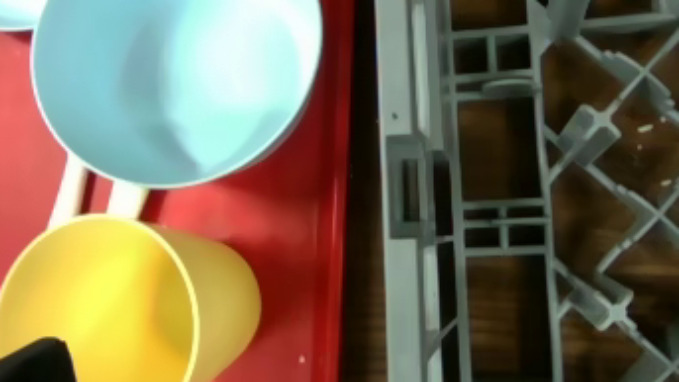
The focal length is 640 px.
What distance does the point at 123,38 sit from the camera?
0.30 m

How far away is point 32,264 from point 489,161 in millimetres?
176

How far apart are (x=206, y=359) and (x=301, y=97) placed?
0.10 metres

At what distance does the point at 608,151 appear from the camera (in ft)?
0.85

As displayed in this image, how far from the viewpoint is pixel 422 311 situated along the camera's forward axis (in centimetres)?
18.3

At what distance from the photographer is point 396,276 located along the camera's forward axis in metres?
0.18

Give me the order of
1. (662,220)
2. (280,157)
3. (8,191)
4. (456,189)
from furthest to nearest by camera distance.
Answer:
(8,191) → (280,157) → (456,189) → (662,220)

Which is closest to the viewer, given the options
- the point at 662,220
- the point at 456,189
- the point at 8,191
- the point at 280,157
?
the point at 662,220

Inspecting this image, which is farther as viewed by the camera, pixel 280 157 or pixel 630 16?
pixel 280 157

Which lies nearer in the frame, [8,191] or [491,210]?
[491,210]

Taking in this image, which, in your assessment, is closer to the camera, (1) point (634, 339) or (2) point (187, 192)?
(1) point (634, 339)

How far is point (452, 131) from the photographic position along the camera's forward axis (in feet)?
0.86

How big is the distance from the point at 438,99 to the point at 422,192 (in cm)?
4.7

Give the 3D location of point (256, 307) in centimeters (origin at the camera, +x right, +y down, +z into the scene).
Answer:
(-3.5, 5.0, 28.4)

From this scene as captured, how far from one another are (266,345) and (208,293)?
71mm

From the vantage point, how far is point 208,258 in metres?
0.25

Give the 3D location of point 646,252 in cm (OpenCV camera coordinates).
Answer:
(12.4, 2.5, 25.3)

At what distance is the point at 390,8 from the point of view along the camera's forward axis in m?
0.18

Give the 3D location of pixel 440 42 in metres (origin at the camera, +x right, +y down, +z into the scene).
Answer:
(0.040, -0.058, 0.246)

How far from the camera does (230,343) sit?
9.85 inches

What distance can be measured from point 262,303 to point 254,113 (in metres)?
0.08

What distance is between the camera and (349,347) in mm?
282

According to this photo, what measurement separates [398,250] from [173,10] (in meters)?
0.18
